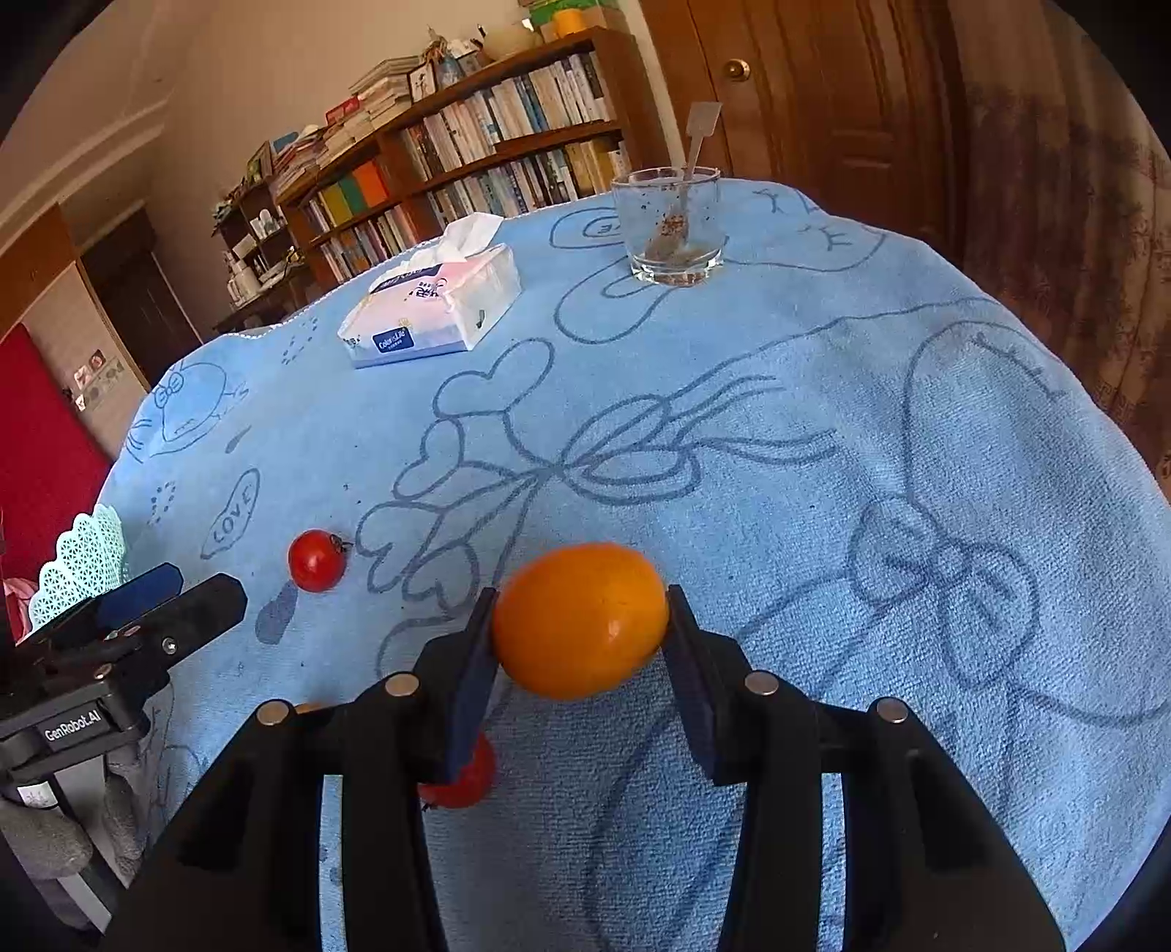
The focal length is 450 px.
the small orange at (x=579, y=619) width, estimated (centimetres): 4.0
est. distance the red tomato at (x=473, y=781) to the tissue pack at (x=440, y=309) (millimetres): 260
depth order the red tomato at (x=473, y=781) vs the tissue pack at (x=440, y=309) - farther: tissue pack
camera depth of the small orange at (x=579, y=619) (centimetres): 9.4
